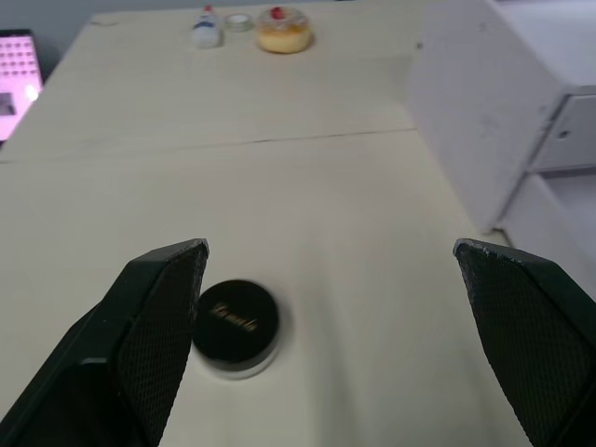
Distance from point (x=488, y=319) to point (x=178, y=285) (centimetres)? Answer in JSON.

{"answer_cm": 7.1}

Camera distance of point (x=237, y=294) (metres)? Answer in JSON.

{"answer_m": 0.226}

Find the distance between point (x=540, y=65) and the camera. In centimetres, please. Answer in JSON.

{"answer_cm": 20.4}

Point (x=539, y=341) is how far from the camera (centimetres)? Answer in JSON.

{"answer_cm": 6.7}

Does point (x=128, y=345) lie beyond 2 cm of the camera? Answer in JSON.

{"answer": true}

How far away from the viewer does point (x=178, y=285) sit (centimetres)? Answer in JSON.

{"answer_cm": 7.9}

